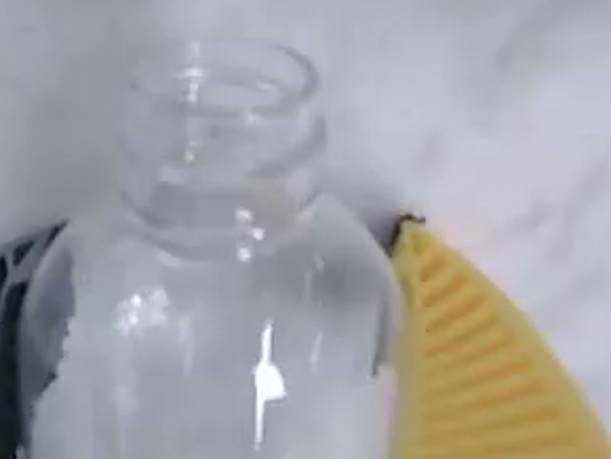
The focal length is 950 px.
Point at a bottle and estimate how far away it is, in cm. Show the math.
Location: (211, 321)
Endpoints: (22, 325), (397, 325)
Size in pixels = 397 - 22 = 375 px
Physical size ~ 5.1 cm
Distance = focal length * physical size / size in pixels = 950 * 5.1 / 375 = 12.9 cm
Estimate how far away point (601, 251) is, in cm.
12.5
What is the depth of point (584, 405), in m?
0.12
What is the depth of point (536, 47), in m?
0.11
